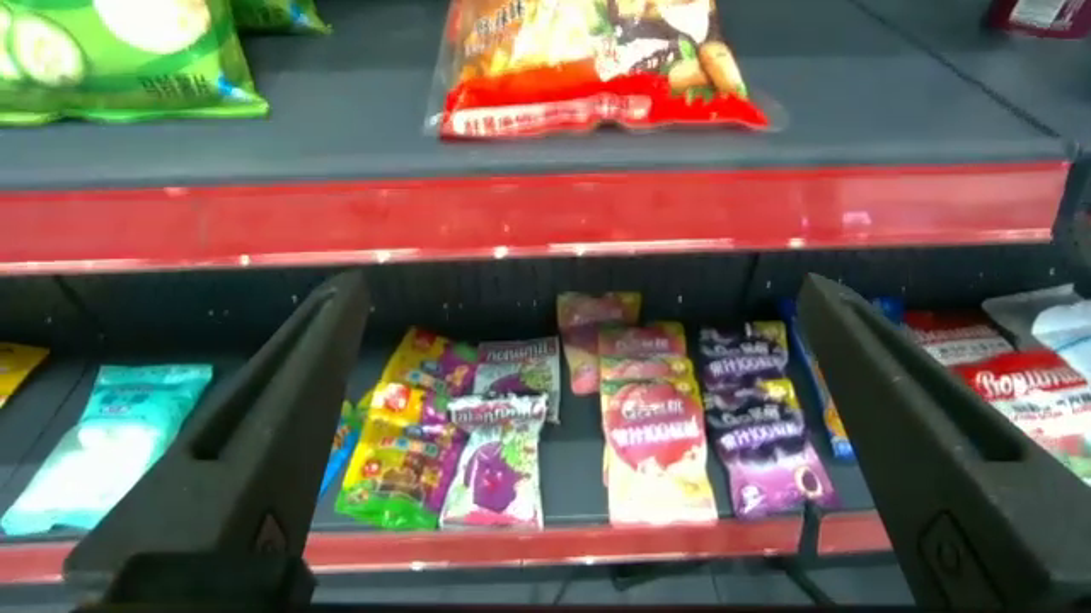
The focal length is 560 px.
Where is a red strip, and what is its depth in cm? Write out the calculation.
Pixel: (294, 223)
Opposite edges: (532, 175), (534, 254)
Size in the image = √((534 - 532)² + (254 - 175)²) = 79 px
Physical size ≈ 3.9 cm
Depth = focal length · physical size / size in the image = 560 · 3.9 / 79 = 27.6 cm
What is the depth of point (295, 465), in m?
0.089
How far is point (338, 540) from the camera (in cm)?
57.1
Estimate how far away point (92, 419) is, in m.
0.659
